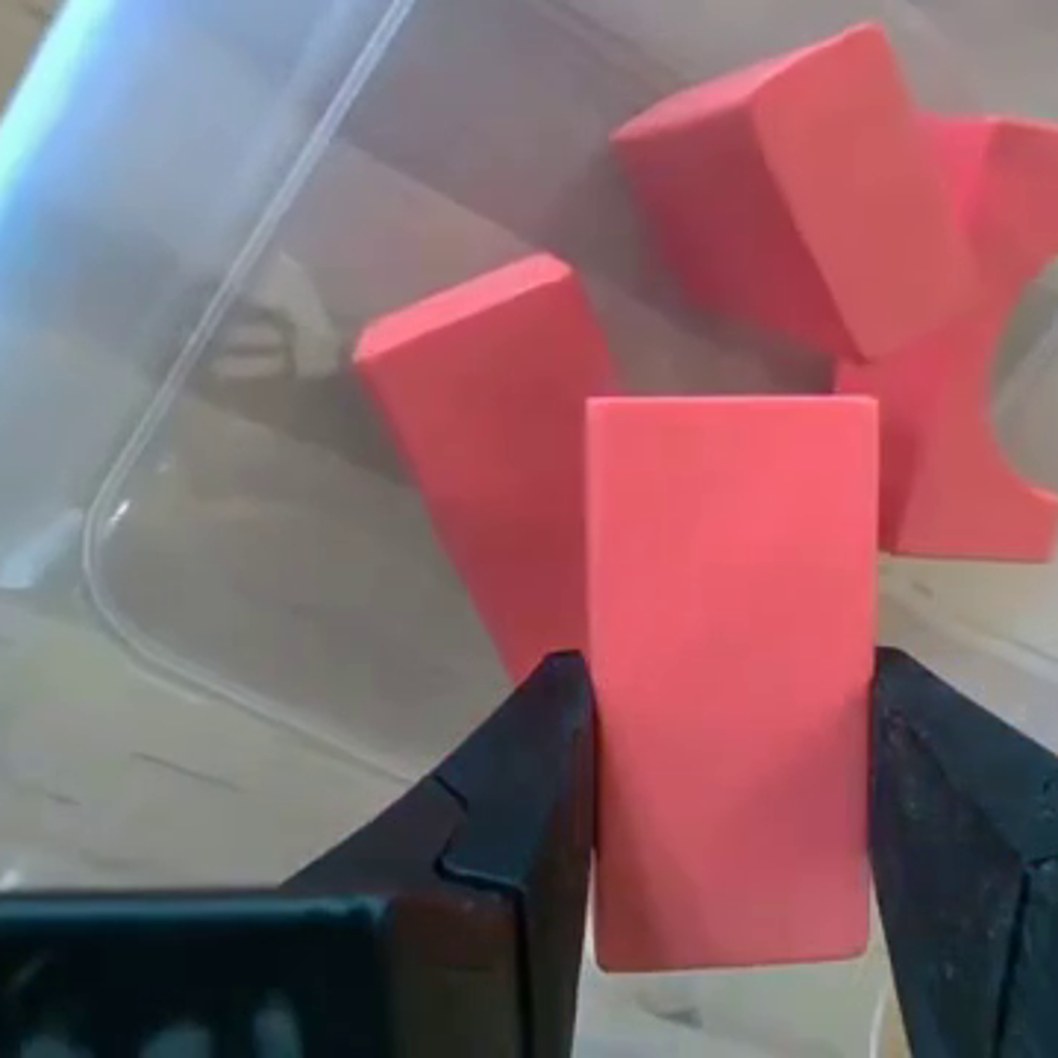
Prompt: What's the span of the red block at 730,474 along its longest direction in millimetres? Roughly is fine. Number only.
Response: 59

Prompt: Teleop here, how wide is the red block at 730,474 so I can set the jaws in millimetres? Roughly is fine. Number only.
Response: 28

